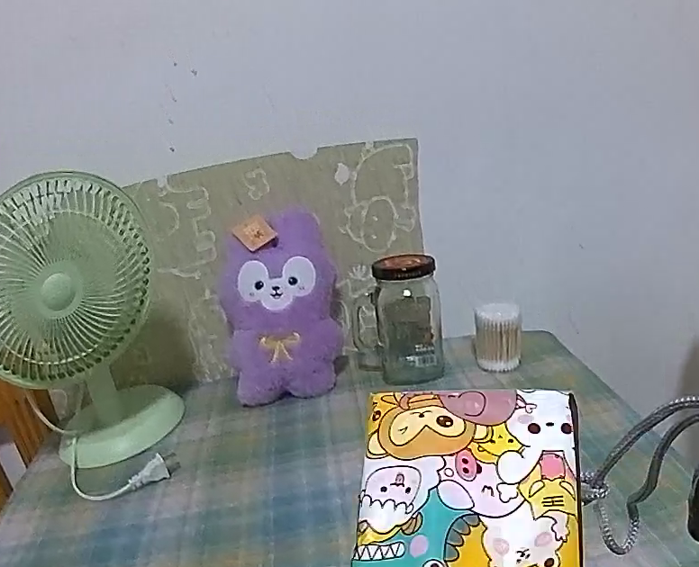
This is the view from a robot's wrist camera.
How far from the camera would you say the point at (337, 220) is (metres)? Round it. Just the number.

0.71

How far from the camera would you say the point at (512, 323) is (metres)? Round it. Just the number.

0.63

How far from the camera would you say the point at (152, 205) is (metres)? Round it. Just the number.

0.68

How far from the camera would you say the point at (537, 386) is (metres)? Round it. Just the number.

0.59

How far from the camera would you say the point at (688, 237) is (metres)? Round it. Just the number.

0.75

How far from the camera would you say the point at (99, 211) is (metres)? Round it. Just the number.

0.51

